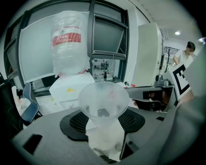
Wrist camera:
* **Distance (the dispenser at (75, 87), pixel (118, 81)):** 126.8 cm
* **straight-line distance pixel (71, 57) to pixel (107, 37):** 113.2 cm
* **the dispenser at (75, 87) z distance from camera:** 25.6 cm
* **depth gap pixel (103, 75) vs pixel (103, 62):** 21.0 cm
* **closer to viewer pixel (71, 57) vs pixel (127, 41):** Pixel (71, 57)
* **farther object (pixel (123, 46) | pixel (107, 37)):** Pixel (123, 46)
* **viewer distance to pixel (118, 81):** 137.0 cm
